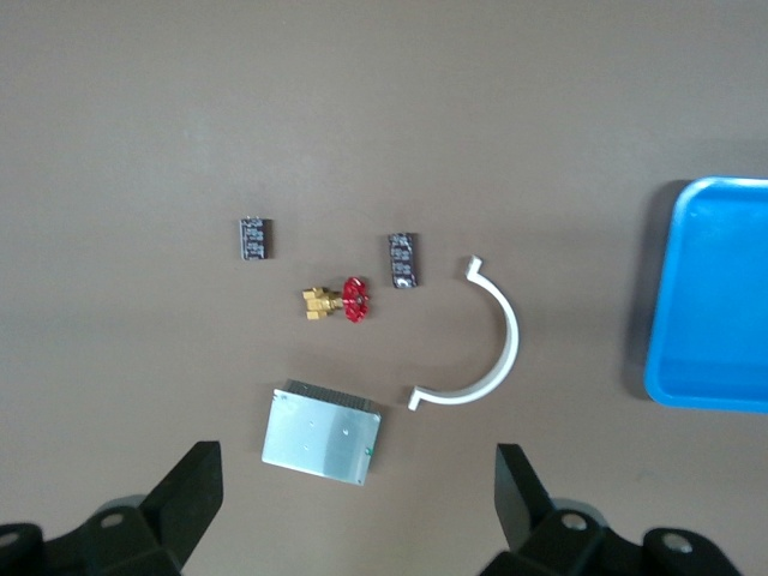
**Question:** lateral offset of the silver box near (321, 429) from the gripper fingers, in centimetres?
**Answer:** left 7.0 centimetres

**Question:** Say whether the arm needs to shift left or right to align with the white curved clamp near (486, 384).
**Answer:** right

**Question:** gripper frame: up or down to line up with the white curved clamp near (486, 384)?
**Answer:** down

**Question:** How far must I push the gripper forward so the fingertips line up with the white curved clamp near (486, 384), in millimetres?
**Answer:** 383 millimetres

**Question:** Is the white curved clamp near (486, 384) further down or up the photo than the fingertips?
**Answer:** up

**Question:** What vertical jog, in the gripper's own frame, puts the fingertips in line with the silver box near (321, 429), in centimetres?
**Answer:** down 13.4 centimetres

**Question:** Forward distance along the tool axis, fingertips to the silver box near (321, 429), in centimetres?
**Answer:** 38.0 centimetres

